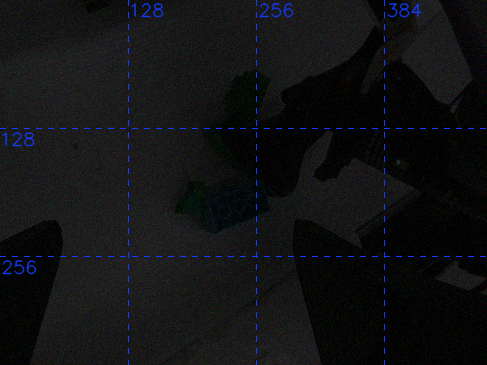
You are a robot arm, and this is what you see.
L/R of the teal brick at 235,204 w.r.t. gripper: right
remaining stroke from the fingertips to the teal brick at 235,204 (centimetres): 14
